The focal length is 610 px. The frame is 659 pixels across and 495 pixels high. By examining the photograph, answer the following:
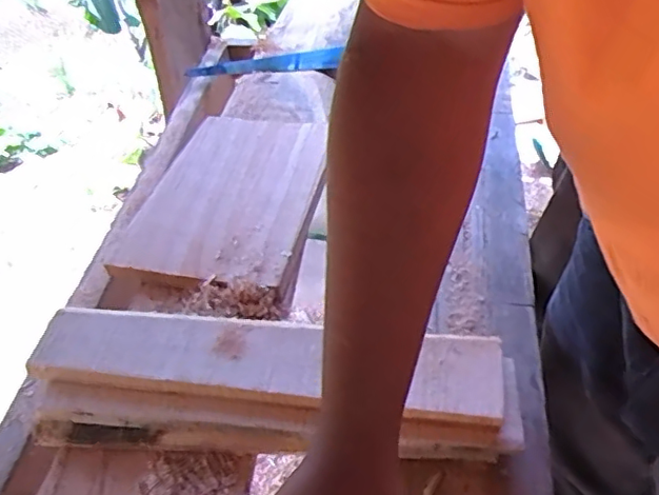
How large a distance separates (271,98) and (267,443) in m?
0.620

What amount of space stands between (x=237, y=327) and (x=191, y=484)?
0.446ft

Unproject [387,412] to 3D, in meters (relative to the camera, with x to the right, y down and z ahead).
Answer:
(0.032, 0.090, 0.329)

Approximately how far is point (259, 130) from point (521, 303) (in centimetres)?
44.9

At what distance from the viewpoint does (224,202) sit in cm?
74.8

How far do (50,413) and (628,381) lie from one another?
481 mm

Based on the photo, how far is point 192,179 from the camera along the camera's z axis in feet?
2.586

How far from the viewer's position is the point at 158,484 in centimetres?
50.3

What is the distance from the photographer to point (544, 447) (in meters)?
0.523

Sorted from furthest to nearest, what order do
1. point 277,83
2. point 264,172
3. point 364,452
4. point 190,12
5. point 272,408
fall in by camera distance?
point 190,12 → point 277,83 → point 264,172 → point 272,408 → point 364,452

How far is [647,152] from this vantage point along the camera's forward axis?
0.235 meters

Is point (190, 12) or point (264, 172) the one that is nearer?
point (264, 172)

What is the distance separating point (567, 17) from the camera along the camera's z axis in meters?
0.233

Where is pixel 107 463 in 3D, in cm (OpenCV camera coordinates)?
(-19.3, 18.8, 52.7)

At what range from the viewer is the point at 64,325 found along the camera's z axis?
0.549m

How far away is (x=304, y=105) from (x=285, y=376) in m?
0.563

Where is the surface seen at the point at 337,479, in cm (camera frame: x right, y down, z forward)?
(0.4, 12.1, 31.5)

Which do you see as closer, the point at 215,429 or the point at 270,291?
the point at 215,429

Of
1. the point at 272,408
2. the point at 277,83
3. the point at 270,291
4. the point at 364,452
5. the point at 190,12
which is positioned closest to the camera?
the point at 364,452

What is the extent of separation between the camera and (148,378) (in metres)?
0.517

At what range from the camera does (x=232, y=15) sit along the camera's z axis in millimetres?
2043

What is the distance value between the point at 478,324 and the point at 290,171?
1.055 ft
